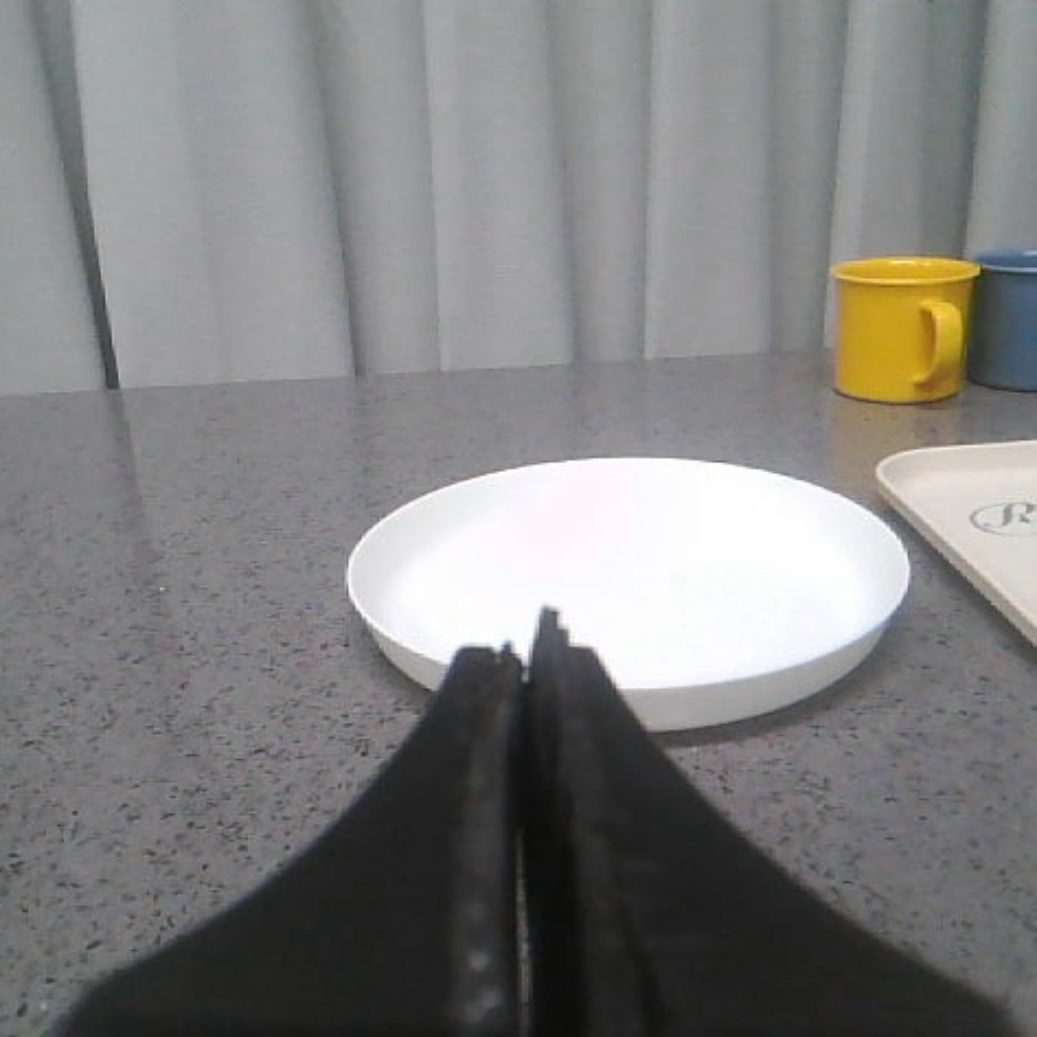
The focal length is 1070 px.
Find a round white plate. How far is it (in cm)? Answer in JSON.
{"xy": [632, 575], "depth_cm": 39.0}
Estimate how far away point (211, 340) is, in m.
0.686
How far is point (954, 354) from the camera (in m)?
0.556
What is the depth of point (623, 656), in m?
0.334
